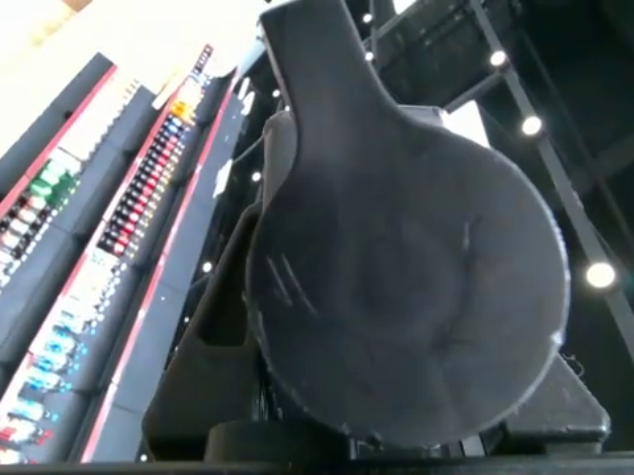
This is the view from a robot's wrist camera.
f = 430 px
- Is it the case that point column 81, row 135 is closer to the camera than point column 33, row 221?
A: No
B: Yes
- A: No
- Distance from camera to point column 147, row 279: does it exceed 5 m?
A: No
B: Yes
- A: No
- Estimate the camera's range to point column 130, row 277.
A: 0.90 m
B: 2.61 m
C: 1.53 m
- B: 2.61 m
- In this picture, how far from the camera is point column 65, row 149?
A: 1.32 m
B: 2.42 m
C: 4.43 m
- B: 2.42 m
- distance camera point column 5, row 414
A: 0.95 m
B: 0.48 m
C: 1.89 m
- C: 1.89 m
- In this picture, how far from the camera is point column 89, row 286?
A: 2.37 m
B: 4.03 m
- A: 2.37 m
